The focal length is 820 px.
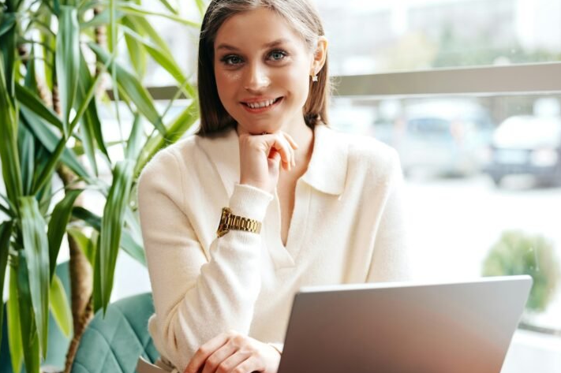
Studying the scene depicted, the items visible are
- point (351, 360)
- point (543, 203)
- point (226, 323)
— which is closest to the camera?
point (351, 360)

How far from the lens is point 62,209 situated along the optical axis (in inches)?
77.1

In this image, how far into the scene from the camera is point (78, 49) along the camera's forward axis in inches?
76.1

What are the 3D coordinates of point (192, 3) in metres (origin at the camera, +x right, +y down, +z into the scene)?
(-0.31, -0.66, 2.97)

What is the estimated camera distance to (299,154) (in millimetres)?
1701

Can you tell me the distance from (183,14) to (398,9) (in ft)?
3.16

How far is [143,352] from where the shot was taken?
75.8 inches

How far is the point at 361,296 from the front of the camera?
0.97m

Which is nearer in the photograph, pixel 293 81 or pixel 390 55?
pixel 293 81

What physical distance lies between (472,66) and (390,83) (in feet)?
0.77

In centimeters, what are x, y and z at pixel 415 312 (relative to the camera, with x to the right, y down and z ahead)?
(17, 16, 101)

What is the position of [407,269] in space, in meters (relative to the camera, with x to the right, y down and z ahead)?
(0.25, 0.16, 1.58)

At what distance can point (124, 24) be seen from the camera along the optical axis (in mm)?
2209

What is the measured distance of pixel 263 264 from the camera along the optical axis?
1.58m

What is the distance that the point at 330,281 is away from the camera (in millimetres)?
1589

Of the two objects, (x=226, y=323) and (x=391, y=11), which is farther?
(x=391, y=11)

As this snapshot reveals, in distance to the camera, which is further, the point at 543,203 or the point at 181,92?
the point at 181,92

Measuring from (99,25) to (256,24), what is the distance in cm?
78

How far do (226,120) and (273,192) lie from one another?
25 centimetres

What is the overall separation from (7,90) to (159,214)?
631mm

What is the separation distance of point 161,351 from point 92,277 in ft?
2.40

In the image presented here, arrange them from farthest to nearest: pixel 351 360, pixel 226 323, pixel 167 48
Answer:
1. pixel 167 48
2. pixel 226 323
3. pixel 351 360

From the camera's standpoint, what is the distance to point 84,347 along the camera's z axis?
5.84 feet
